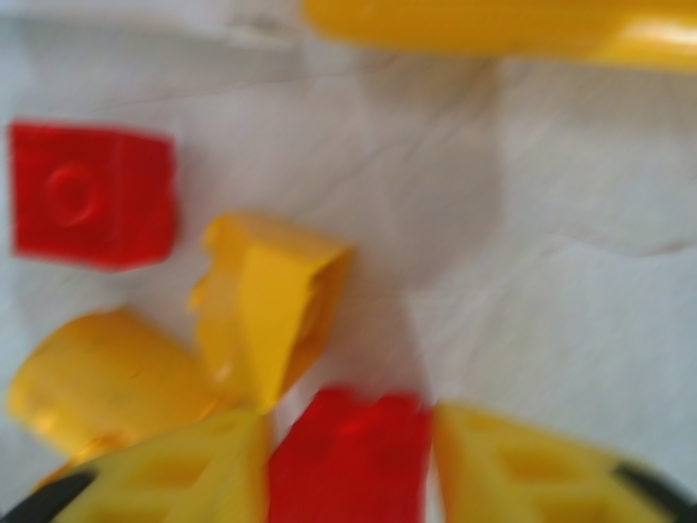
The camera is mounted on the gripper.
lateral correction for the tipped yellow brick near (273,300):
14 mm left
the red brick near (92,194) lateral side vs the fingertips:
Left
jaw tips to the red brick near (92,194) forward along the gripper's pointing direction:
26 mm
